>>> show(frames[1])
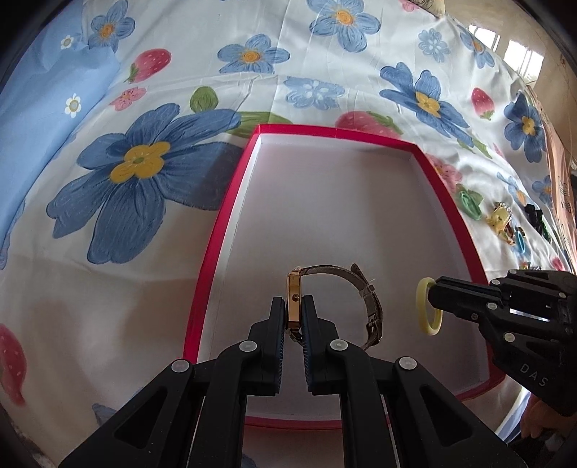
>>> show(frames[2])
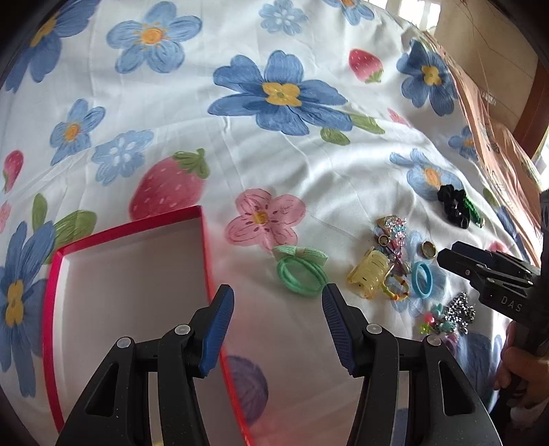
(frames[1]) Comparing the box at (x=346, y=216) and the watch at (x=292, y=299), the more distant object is the box.
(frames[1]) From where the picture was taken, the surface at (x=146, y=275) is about 0.143 m away.
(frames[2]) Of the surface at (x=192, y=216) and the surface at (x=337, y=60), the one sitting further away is the surface at (x=337, y=60).
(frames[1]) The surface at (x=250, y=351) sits 0.072 m from the camera.
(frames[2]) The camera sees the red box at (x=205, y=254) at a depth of 0.163 m.
